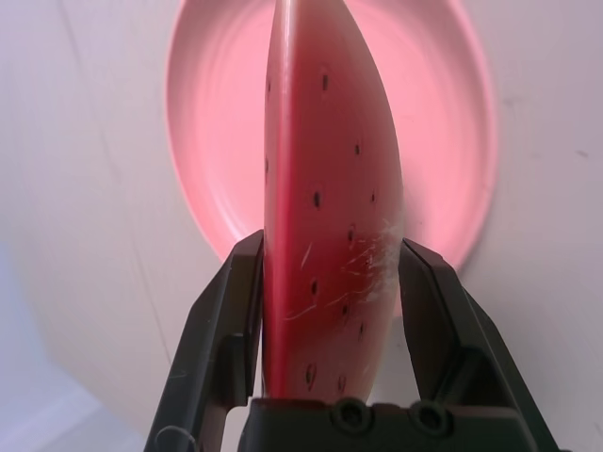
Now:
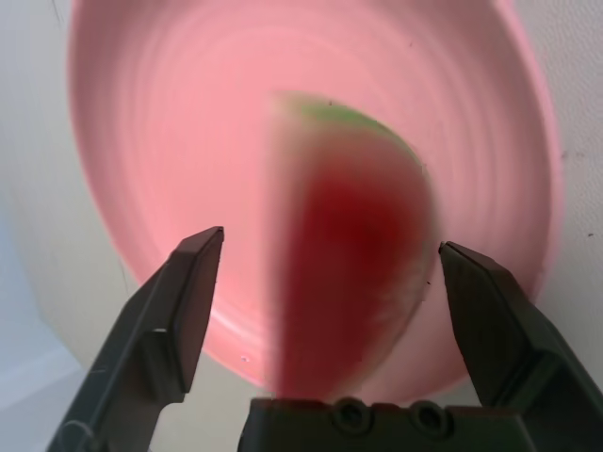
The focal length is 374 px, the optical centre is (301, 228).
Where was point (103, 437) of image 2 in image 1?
on the gripper
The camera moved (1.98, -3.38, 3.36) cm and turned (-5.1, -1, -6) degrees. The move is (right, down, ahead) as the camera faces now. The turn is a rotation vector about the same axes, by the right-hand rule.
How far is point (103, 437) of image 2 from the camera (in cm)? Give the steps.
Match in image 1: it moves with the camera, so can't triangulate
Estimated depth ≈ 6.1 cm
